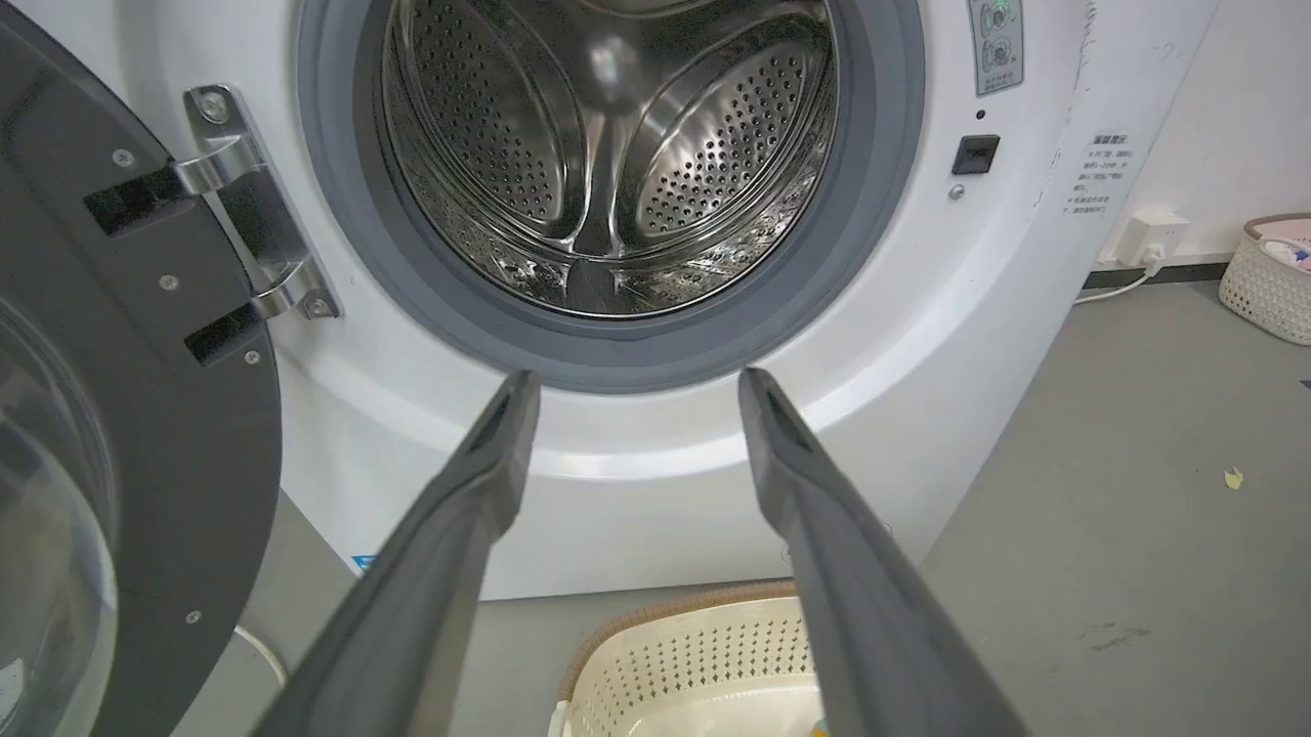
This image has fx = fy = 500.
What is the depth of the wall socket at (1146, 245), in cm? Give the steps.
True span ≈ 11.4 cm
Edge pixels: (1136, 267), (1165, 211)
Apparent span = √((1165 - 1136)² + (267 - 211)²) = 63 px
Depth = focal length × true span / apparent span = 500 × 11.4 / 63 = 90.5 cm
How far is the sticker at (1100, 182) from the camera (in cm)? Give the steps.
True span ≈ 4.7 cm
Edge pixels: (1088, 215), (1118, 133)
Apparent span = √((1118 - 1088)² + (215 - 133)²) = 87 px
Depth = focal length × true span / apparent span = 500 × 4.7 / 87 = 27.0 cm
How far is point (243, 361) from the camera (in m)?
0.274
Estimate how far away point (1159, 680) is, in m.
0.473
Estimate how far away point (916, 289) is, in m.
0.343
